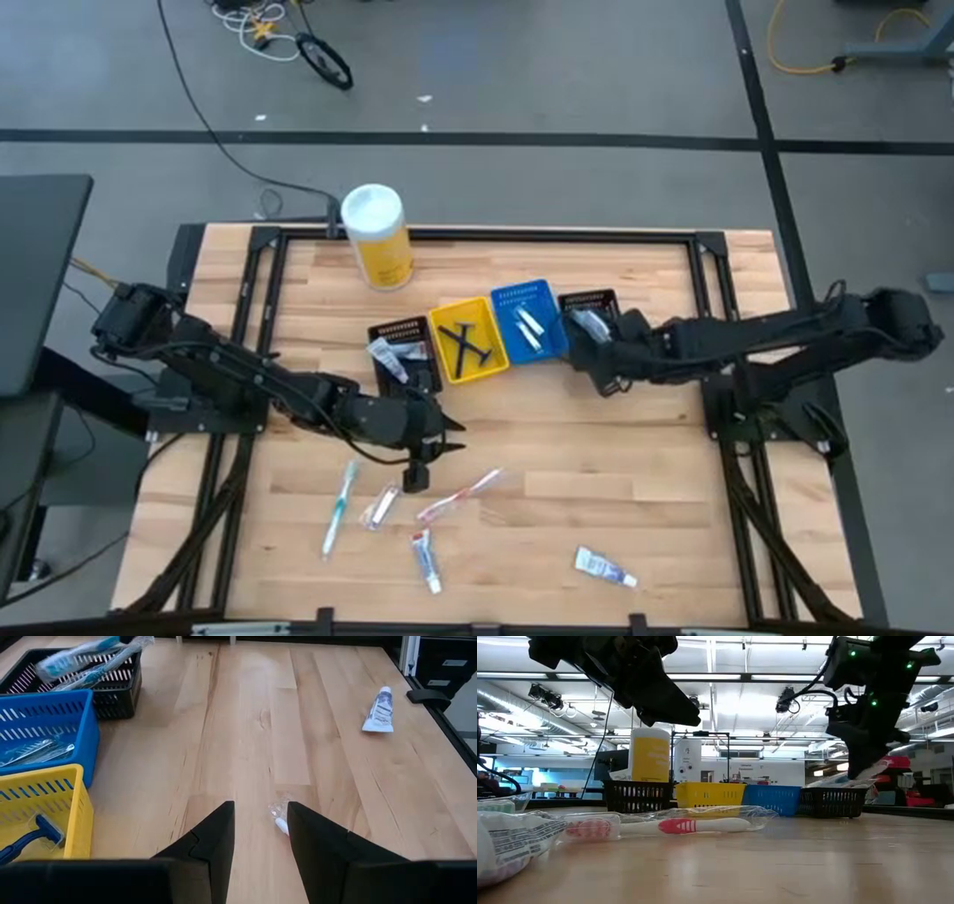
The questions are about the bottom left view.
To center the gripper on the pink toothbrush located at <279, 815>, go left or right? right
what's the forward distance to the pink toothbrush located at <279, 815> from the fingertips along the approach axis 12.1 centimetres
